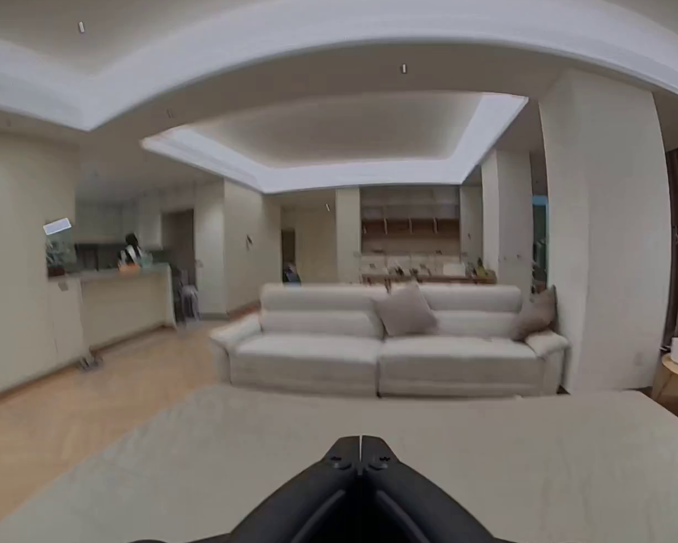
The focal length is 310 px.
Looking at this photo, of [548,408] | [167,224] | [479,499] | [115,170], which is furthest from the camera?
[167,224]

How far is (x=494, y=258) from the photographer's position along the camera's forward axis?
369.4cm

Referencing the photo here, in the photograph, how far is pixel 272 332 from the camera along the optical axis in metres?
2.71

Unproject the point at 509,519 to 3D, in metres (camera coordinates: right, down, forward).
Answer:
(0.356, 0.519, 0.451)

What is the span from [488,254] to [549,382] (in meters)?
2.58

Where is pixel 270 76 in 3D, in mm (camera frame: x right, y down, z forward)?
(-517, -1427, 1995)

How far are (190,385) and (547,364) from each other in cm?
273.9

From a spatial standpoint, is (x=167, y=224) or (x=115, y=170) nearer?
(x=115, y=170)

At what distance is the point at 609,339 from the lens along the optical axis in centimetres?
150.5

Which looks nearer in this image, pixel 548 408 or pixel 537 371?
pixel 548 408

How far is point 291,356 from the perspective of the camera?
7.057 feet

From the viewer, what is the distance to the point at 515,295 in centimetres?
235.7

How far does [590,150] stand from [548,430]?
68.90 inches

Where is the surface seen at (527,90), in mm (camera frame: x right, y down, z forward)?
(1431, -1479, 1914)

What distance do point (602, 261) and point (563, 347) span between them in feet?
2.09

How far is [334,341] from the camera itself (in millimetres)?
2453

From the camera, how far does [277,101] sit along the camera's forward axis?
2.43m

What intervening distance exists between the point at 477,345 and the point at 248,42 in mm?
2698

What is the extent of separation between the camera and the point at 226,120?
326.7 cm

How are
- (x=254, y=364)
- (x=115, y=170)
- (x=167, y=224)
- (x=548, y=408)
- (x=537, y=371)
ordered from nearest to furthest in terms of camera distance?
(x=548, y=408), (x=537, y=371), (x=254, y=364), (x=115, y=170), (x=167, y=224)

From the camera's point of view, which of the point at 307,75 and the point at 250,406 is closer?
the point at 250,406

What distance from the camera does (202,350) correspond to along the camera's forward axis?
10.879 feet

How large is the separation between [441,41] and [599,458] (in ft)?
7.14
